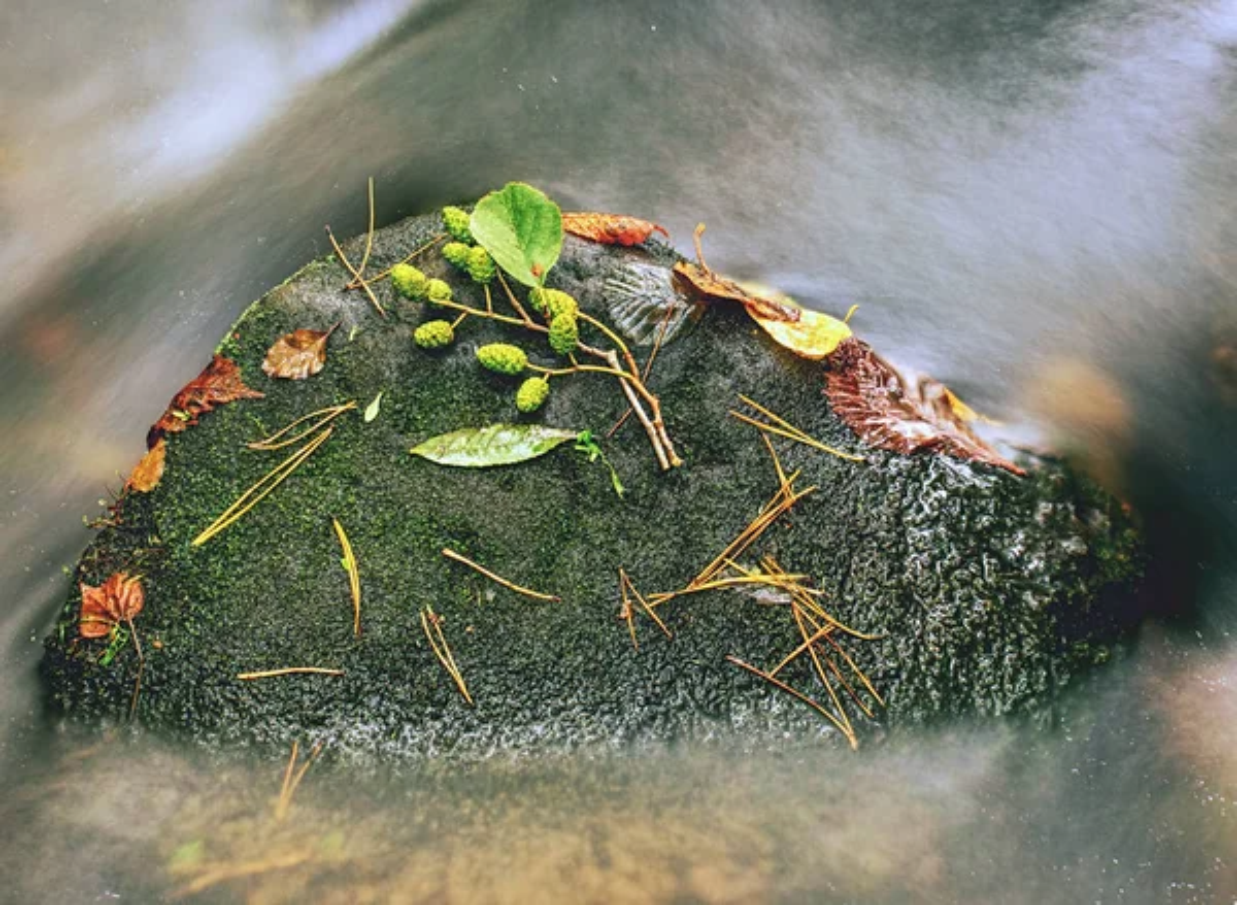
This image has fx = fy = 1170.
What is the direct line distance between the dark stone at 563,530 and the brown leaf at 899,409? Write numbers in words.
thirteen centimetres
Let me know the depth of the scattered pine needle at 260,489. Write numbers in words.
forty-two centimetres
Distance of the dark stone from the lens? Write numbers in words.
forty-one centimetres
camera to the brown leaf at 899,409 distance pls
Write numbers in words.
forty-three centimetres
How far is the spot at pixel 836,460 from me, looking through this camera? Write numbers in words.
forty-two centimetres
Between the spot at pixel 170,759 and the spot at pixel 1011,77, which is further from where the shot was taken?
the spot at pixel 1011,77
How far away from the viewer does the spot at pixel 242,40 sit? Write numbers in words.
fifty-one centimetres
